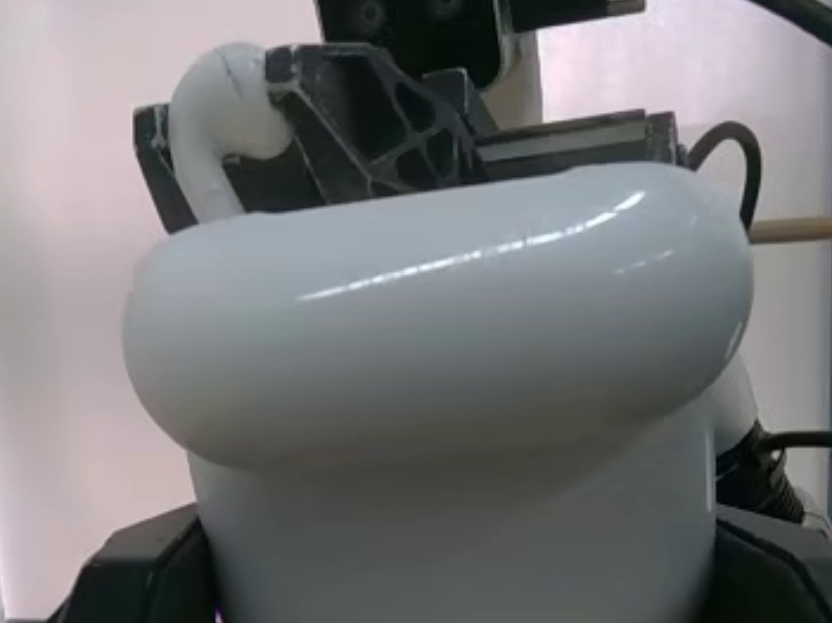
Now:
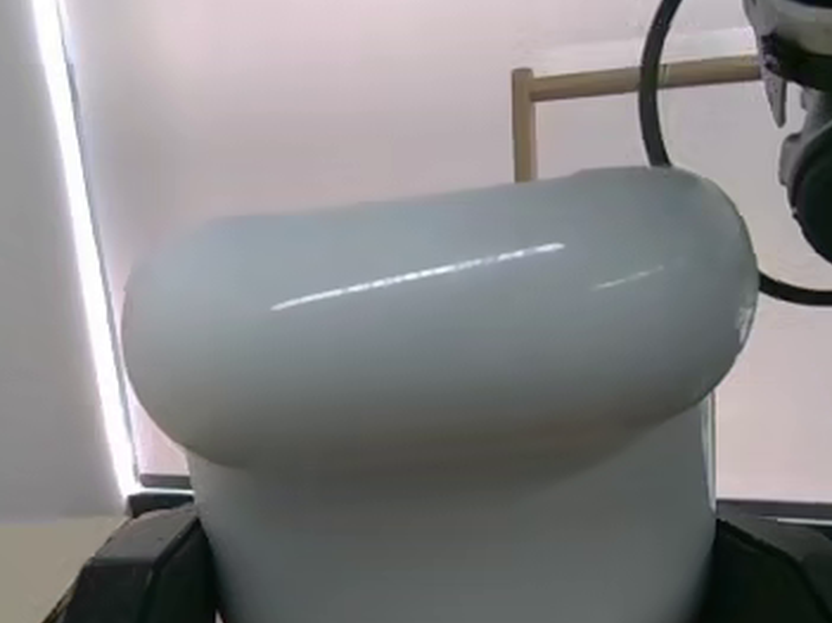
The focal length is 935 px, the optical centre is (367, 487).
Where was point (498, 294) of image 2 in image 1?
moved
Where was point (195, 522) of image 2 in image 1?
on the gripper
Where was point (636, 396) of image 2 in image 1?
on the gripper
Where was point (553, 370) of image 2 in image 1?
moved
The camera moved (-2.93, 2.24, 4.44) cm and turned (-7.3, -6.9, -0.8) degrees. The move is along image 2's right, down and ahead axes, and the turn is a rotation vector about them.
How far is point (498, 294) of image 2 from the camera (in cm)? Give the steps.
Same point in image 1: it moved, so can't triangulate
Estimated depth ~ 7.2 cm
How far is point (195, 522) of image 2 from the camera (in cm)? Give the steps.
Same point in image 1: it moves with the camera, so can't triangulate
Estimated depth ~ 9.4 cm
